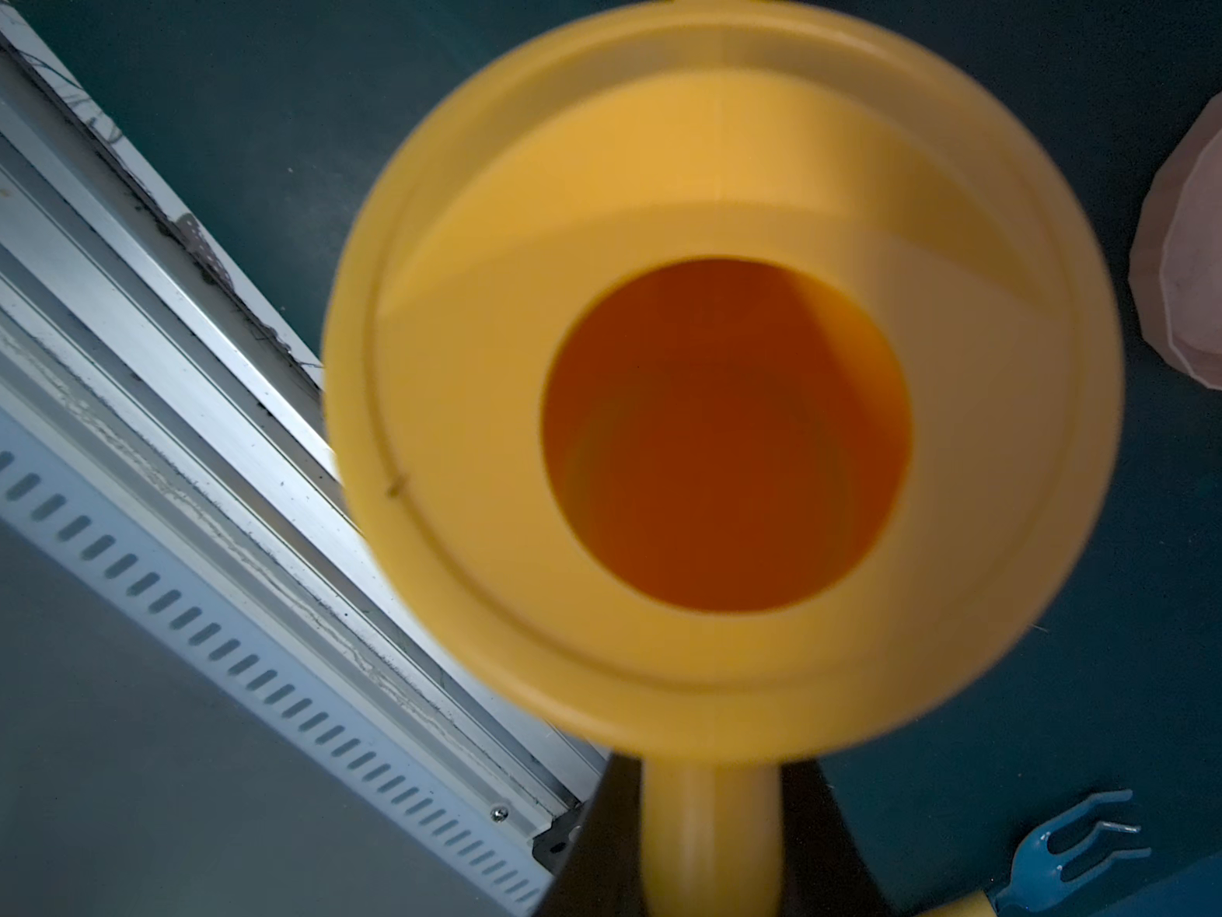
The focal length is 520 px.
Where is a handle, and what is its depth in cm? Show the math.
Pixel: (713, 811)
Endpoints: (642, 847), (782, 847)
Span in the image = 782 - 642 = 140 px
Actual span ≈ 1.6 cm
Distance from the camera = focal length × actual span / span in the image = 520 × 1.6 / 140 = 5.9 cm
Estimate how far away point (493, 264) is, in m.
0.060
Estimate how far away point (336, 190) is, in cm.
19.4
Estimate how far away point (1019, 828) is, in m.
0.372
